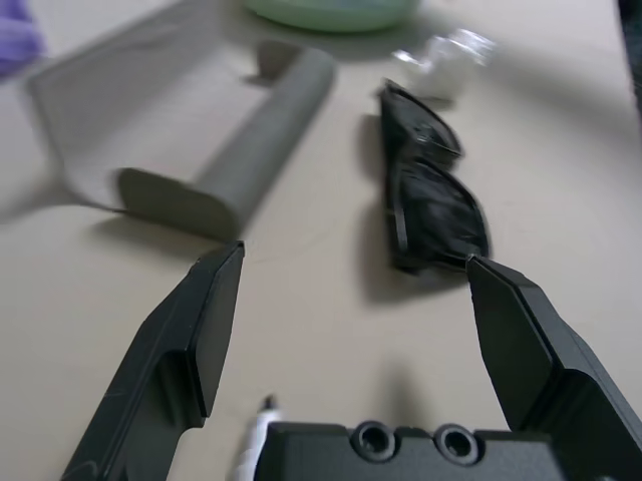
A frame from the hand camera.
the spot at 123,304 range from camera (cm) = 15.1
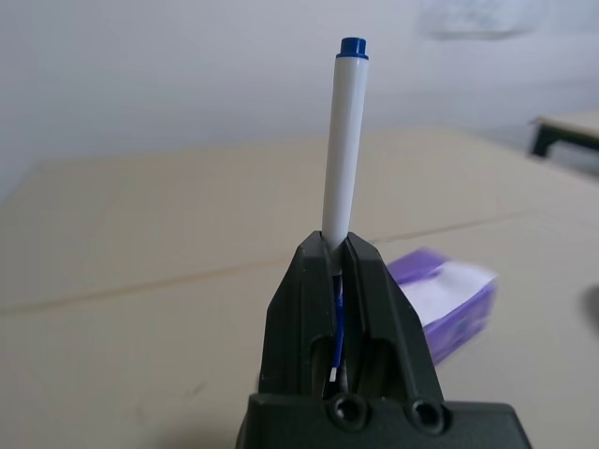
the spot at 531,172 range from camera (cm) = 73.9
